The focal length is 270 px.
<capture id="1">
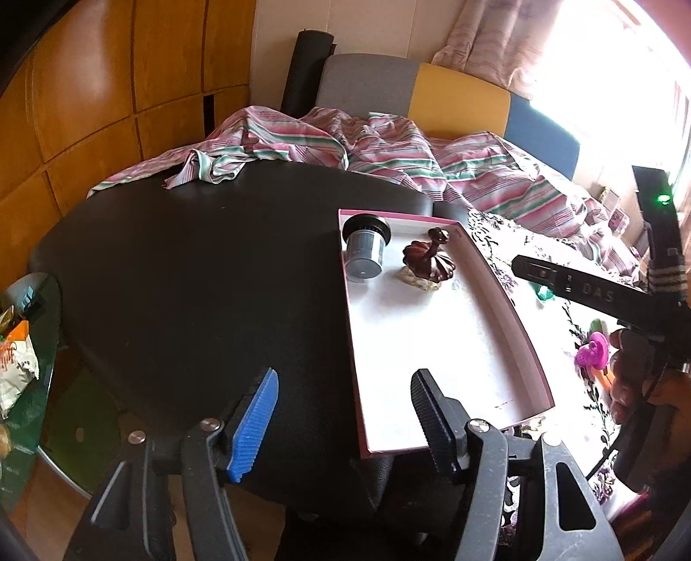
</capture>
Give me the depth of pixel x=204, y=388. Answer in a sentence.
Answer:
The depth is 204 millimeters.
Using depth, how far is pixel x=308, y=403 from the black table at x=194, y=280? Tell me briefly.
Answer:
~200 millimeters
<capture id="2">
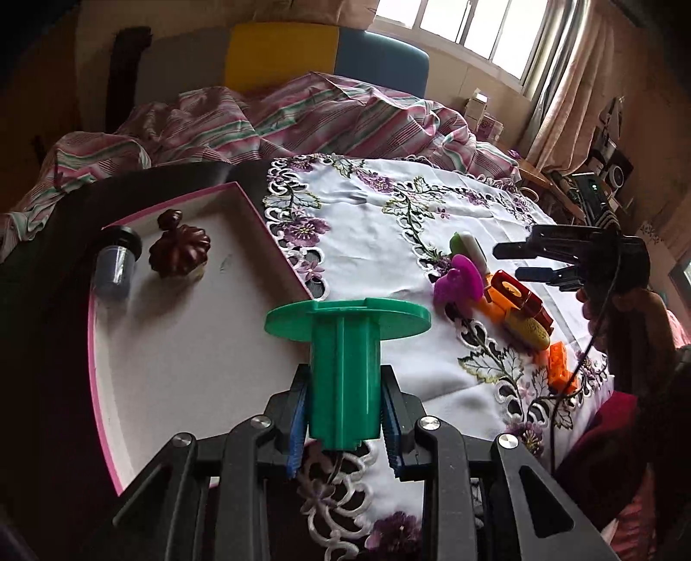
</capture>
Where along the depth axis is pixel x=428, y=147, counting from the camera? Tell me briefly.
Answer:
Close to 556 millimeters.
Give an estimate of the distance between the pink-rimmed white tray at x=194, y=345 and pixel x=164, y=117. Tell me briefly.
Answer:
Best guess: 748 millimeters.
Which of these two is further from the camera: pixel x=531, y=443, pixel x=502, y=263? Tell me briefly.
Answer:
Farther: pixel x=502, y=263
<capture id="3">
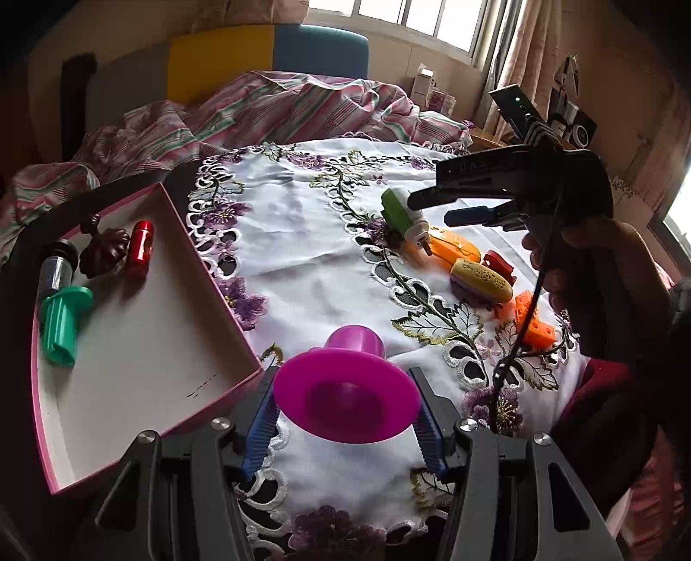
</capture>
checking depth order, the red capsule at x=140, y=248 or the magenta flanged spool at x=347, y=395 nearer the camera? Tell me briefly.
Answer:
the magenta flanged spool
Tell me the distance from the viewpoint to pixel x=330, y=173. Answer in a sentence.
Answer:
Its depth is about 381 millimeters.
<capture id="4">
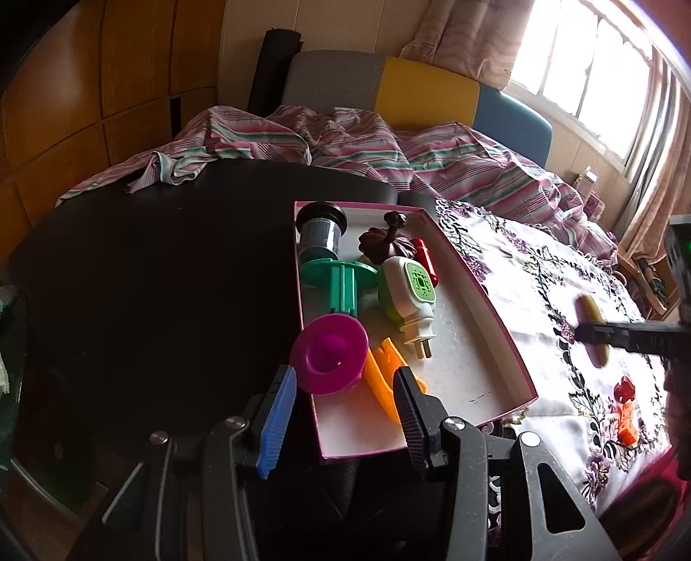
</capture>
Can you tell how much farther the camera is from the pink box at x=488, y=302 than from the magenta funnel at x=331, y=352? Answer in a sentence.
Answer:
My estimate is 74 millimeters.
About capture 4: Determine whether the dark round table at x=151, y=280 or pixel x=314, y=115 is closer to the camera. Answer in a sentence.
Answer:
The dark round table at x=151, y=280 is in front.
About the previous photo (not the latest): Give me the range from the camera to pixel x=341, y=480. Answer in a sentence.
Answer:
I'd estimate 135 millimeters.
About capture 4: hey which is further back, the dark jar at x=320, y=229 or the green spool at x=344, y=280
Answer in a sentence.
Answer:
It would be the dark jar.
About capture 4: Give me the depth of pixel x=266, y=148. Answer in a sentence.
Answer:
I'd say 561 millimeters.
